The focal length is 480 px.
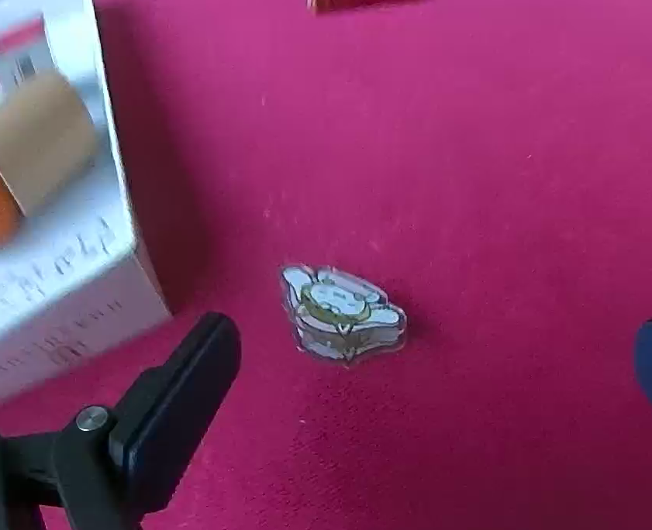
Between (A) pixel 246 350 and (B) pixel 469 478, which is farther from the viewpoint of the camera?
(A) pixel 246 350

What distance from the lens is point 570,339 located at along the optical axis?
15.4cm

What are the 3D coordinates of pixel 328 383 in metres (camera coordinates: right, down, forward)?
(0.000, 0.038, 0.152)

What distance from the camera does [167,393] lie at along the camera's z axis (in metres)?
0.086

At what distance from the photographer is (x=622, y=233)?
0.177m

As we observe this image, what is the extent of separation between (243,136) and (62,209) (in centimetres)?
9.4

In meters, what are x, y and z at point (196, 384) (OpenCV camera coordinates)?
(-0.027, 0.025, 0.095)

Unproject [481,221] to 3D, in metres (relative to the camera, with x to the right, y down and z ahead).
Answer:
(0.062, -0.017, 0.185)

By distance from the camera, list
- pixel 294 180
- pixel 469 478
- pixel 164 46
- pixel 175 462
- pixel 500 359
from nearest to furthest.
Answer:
pixel 175 462, pixel 469 478, pixel 500 359, pixel 294 180, pixel 164 46

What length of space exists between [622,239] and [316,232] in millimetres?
129

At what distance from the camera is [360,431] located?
0.470ft

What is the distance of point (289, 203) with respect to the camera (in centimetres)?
19.4

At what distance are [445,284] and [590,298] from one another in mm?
57

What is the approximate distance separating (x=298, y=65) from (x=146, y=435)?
0.223 meters

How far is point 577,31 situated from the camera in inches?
10.73

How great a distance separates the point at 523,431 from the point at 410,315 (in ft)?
0.182

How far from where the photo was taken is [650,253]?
170mm

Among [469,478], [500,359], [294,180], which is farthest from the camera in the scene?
[294,180]

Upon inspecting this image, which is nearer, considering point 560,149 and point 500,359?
point 500,359

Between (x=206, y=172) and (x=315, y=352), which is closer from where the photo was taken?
(x=315, y=352)

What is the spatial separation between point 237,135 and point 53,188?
0.298 feet

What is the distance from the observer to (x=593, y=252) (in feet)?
0.567

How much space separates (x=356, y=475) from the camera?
0.135 metres
